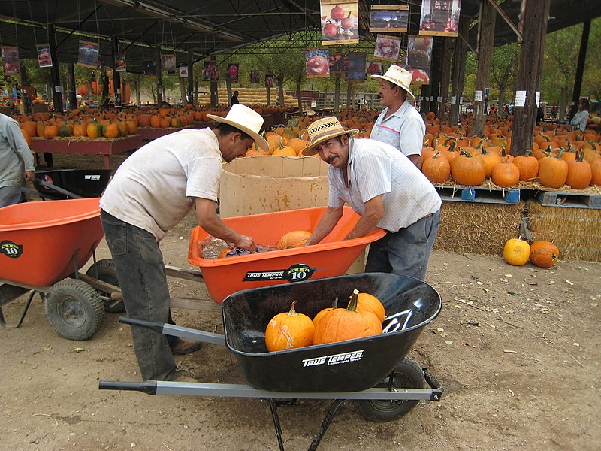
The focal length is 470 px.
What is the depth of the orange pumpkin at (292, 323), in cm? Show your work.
Endpoints: (294, 300), (294, 348)
True span: about 24.1 cm
Span in pixels = 348 - 300 = 48 px
Distance = focal length * true span / span in pixels = 470 * 24.1 / 48 = 236.0 cm
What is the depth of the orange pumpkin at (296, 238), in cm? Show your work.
Endpoints: (278, 242), (309, 237)
True span: about 23.6 cm
Span in pixels = sqrt((309 - 278)^2 + (242 - 237)^2) = 31 px
Distance = focal length * true span / span in pixels = 470 * 23.6 / 31 = 357.8 cm
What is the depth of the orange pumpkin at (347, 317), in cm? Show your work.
Endpoints: (313, 322), (382, 322)
True span: about 33.4 cm
Span in pixels = 382 - 313 = 69 px
Distance = focal length * true span / span in pixels = 470 * 33.4 / 69 = 227.5 cm
